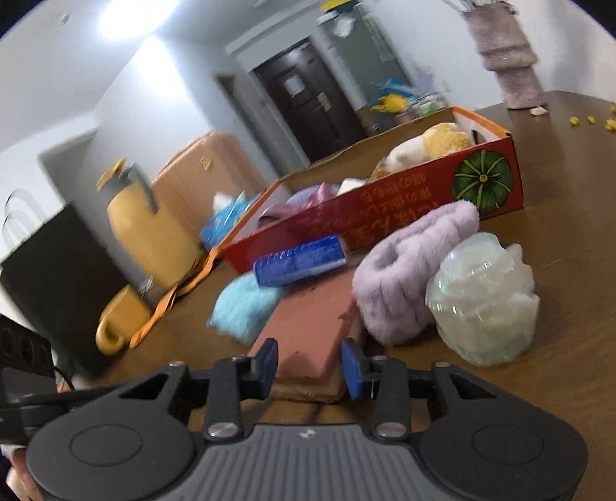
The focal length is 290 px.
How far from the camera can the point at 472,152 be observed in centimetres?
18.2

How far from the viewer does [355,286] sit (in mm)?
164

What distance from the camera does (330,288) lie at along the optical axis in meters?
0.198

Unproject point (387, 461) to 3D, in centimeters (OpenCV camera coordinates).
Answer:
(1.5, 3.6, 4.6)

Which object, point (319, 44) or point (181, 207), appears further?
point (319, 44)

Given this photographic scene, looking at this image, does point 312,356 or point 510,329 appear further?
point 312,356

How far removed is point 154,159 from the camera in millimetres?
2673

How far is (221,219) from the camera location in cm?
55.3

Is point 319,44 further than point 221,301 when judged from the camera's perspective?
Yes

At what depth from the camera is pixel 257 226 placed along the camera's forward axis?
39.0 centimetres

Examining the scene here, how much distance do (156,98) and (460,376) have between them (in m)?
3.348

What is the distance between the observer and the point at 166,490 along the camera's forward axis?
3.6 cm

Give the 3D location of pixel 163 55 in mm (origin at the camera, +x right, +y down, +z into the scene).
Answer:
(-1496, -2285, 1971)

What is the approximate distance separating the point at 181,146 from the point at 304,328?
10.143 ft

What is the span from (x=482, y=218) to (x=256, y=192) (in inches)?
21.85

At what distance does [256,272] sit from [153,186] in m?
0.586

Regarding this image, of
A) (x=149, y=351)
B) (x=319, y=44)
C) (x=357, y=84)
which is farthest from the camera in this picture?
(x=319, y=44)

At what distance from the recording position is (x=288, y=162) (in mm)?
4041

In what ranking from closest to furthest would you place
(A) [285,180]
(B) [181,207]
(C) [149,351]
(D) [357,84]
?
(C) [149,351] < (A) [285,180] < (B) [181,207] < (D) [357,84]

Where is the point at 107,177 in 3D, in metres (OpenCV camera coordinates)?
(-0.438, -0.220, 0.482)

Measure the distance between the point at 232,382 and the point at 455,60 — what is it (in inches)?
65.33

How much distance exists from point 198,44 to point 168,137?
1.614 m

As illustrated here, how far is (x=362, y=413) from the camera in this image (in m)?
0.141
